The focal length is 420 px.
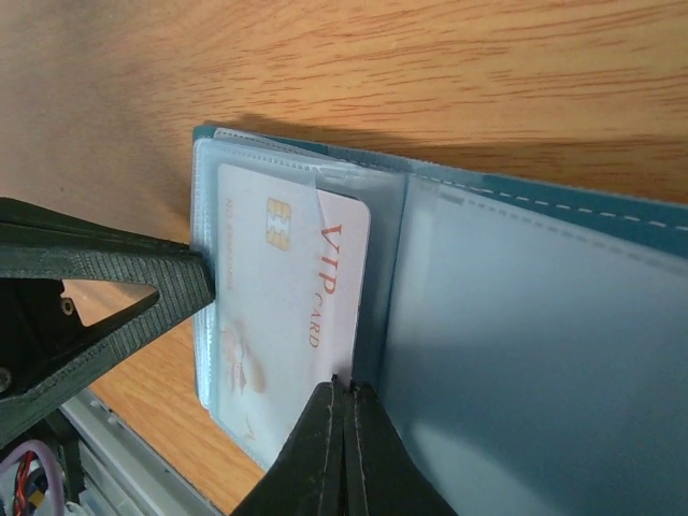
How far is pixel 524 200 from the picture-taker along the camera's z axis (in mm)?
72

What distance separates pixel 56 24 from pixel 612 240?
0.245 meters

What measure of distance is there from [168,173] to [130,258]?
0.160 ft

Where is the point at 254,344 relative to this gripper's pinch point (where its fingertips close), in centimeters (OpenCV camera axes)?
(-2.5, -0.9, 2.1)

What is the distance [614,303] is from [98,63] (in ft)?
0.666

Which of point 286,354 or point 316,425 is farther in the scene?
point 286,354

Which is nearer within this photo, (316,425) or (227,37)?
(316,425)

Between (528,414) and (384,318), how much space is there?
3.4 cm

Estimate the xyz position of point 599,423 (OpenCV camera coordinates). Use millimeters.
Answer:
(42, 27, 68)

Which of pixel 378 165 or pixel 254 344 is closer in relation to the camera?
pixel 378 165

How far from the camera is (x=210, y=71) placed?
0.128 m

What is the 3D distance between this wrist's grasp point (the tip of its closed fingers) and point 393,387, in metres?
0.012

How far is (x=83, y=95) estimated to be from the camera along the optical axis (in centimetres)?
19.3

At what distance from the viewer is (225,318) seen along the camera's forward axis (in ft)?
0.412

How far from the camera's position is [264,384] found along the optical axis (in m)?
0.116

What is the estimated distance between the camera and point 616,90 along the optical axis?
0.211 feet

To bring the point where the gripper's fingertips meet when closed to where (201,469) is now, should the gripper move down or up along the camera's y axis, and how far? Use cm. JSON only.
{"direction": "down", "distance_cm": 6.0}

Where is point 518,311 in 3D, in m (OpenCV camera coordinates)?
(0.031, 0.010, 0.074)

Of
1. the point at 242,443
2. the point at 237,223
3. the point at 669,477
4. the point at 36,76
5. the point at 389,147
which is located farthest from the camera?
the point at 36,76

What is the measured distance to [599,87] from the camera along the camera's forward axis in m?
0.066

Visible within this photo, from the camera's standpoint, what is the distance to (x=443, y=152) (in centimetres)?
8.4

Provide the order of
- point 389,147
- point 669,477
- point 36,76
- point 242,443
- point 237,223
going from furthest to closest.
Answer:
point 36,76, point 242,443, point 237,223, point 389,147, point 669,477

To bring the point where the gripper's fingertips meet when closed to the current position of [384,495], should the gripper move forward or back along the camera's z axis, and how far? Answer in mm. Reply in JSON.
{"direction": "back", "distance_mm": 42}

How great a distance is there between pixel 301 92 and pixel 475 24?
4.6cm

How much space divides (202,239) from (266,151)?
0.039 meters

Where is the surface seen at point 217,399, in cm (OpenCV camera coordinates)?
(-4.0, 4.7, 13.8)

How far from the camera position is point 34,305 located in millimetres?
133
